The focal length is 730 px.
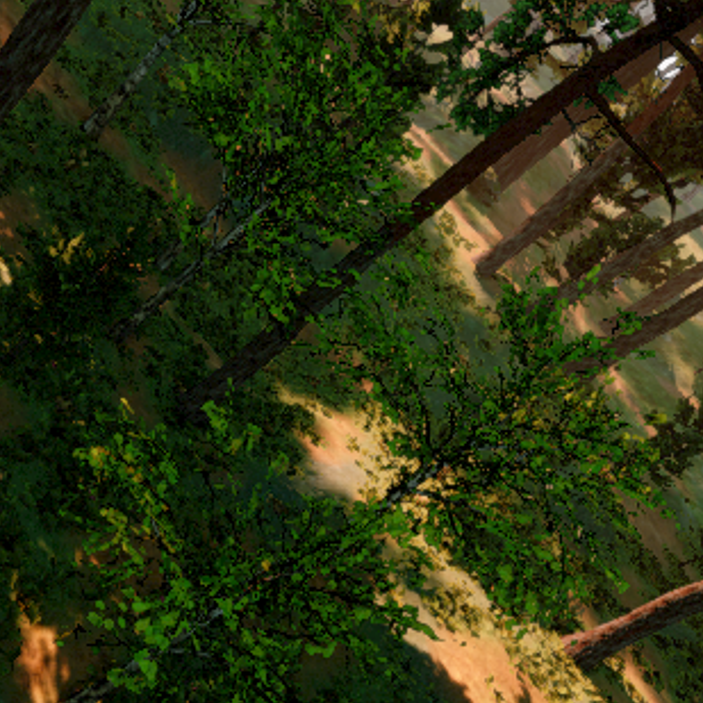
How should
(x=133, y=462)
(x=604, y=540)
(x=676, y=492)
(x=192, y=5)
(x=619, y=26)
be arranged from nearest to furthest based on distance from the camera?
(x=133, y=462) → (x=619, y=26) → (x=192, y=5) → (x=604, y=540) → (x=676, y=492)

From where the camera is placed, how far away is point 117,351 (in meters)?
15.5

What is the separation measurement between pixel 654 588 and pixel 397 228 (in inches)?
765

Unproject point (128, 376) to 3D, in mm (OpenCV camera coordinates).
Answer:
(-4931, 551, 15310)

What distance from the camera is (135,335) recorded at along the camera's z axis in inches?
652

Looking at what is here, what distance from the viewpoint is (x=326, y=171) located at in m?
13.4

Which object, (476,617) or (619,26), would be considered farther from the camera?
(476,617)

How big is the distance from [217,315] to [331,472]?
6.54 m

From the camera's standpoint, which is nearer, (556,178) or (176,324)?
(176,324)

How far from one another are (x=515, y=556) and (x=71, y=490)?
7.10 meters

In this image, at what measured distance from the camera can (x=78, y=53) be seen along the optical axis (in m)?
22.4

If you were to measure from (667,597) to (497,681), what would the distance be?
4.99 meters

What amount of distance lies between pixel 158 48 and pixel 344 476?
12.4 m

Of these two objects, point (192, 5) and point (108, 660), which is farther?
point (192, 5)

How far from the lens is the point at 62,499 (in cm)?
1105

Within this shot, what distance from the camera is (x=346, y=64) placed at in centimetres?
1799

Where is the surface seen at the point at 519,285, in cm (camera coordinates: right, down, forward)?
(815, -329, 4015)

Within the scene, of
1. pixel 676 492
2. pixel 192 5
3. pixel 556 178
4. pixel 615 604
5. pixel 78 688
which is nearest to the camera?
pixel 78 688

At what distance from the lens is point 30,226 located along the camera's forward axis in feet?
50.2

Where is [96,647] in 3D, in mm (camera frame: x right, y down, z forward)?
(-2757, 3203, 7349)

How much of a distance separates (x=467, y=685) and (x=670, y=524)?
72.4 ft

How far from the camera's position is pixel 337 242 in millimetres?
27716

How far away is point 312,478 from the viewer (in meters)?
18.6
